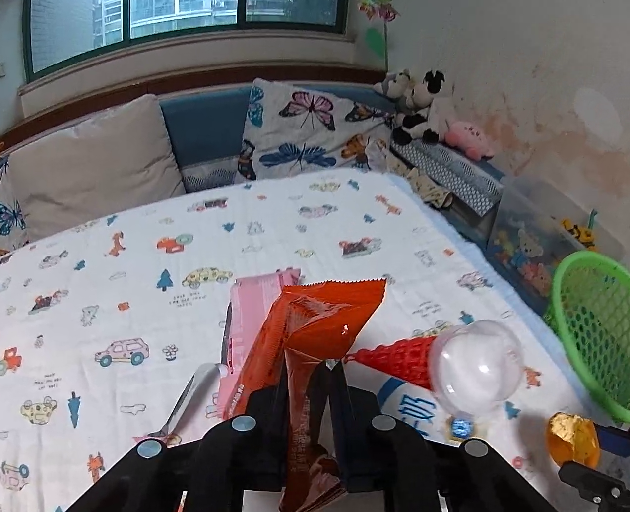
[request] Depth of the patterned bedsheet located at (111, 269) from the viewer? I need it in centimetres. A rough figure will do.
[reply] That's 29 cm.
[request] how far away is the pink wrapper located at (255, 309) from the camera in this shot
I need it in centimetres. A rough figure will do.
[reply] Maybe 23 cm.
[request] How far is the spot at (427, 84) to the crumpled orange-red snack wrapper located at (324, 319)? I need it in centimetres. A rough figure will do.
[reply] About 130 cm, straight-line.
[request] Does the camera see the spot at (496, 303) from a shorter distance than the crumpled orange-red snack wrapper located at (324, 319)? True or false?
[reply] False.
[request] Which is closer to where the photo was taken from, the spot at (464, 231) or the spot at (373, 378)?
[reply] The spot at (373, 378) is the nearer one.
